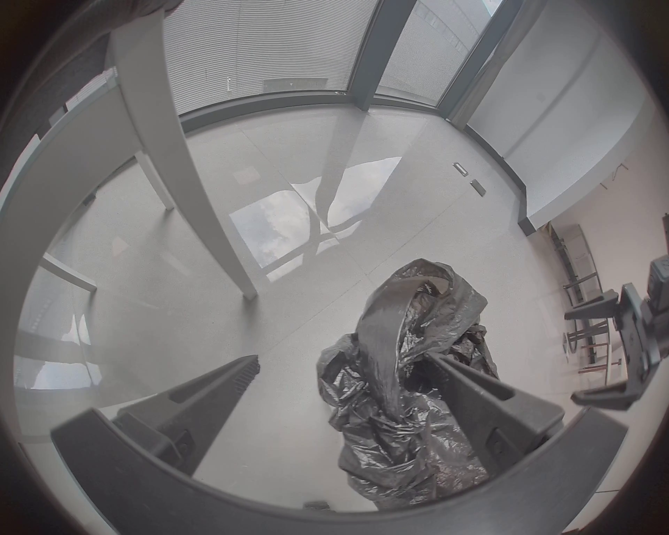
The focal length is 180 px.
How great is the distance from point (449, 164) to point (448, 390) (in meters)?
1.272

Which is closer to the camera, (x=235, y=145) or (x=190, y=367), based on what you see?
(x=190, y=367)

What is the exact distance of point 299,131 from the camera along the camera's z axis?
653mm

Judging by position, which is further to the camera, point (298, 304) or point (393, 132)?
point (393, 132)

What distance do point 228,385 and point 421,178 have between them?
918 mm

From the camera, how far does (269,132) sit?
610 mm

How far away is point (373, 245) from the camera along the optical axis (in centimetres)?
50.7

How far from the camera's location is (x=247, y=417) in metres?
0.272

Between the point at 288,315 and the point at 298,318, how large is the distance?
2.4cm

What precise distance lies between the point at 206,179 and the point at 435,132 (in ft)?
5.306

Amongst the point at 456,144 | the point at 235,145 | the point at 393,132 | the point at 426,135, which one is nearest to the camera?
the point at 235,145

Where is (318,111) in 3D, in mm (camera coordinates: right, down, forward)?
(-79, -826, 765)

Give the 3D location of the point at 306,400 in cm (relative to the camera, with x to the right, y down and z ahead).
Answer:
(-5.5, 26.8, 31.5)

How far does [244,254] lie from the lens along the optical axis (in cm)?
41.0

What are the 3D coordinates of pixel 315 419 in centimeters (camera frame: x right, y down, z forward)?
(-3.6, 31.0, 30.2)

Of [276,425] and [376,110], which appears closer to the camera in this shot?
[276,425]

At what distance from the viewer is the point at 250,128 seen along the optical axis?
0.599 m

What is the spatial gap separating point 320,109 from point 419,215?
0.794m

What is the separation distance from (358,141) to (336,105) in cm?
42.3

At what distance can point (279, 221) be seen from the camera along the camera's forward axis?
0.465m

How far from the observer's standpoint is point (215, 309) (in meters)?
0.343

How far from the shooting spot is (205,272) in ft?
1.199

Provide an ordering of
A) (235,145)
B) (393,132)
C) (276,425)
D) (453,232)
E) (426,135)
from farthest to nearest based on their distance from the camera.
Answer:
(426,135) > (393,132) > (453,232) > (235,145) > (276,425)
